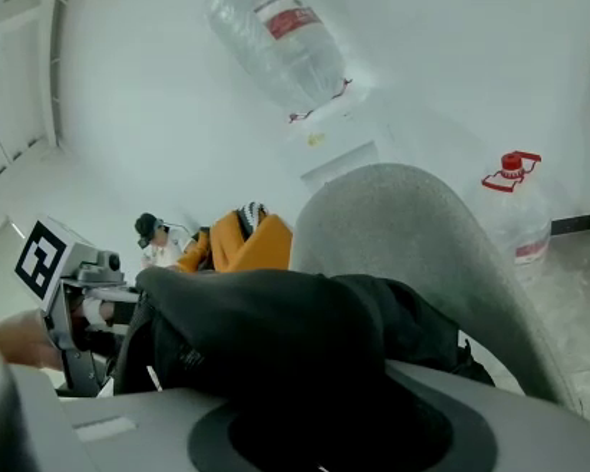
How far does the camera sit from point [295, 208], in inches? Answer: 50.3 inches
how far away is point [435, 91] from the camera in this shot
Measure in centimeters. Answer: 53.9 centimeters
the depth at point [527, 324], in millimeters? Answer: 141 millimeters
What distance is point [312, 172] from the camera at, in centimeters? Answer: 64.1 centimeters
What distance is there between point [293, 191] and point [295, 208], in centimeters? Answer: 11.9 centimeters
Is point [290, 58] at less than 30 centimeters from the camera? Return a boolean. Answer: false
